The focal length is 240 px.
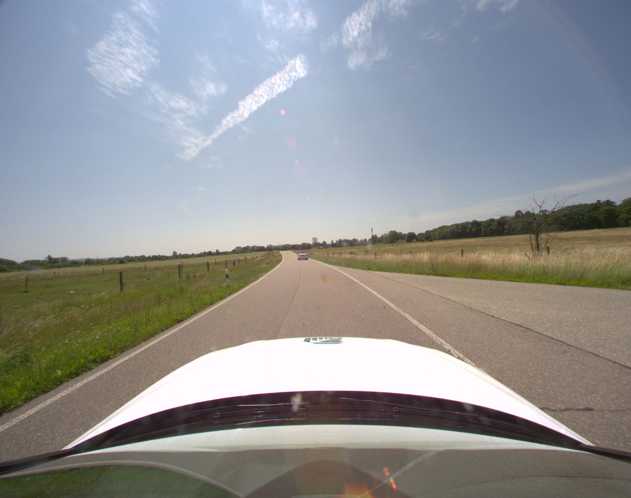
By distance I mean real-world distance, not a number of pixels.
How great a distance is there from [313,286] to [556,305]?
7394 mm

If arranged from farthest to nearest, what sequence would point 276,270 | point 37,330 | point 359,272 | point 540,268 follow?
point 276,270 → point 359,272 → point 540,268 → point 37,330

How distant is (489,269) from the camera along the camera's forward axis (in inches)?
420

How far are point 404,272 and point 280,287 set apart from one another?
7.70 meters

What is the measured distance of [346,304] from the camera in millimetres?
6656

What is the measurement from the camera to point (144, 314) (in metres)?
6.42

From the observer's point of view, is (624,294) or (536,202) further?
(536,202)

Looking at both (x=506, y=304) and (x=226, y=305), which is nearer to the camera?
(x=506, y=304)

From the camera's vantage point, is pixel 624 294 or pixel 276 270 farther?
pixel 276 270

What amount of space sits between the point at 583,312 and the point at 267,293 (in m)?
8.90

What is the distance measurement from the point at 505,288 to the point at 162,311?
10706 mm

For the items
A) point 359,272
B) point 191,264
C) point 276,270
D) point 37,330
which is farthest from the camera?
point 191,264

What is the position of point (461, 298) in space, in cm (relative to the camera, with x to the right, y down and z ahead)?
(414, 148, 689)

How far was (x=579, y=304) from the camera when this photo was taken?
224 inches

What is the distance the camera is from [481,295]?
7.22 meters

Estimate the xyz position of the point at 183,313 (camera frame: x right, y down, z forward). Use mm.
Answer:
(-3828, 1821, 6618)

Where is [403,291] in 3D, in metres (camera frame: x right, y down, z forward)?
(2.90, 1.51, 8.24)

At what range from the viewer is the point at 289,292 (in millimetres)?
8955

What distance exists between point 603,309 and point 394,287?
522 centimetres

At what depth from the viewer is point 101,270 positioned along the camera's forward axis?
1963 inches

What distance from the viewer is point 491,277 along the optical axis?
10.0m

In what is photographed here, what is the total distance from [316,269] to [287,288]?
9348mm

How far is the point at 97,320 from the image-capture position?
6.68 m
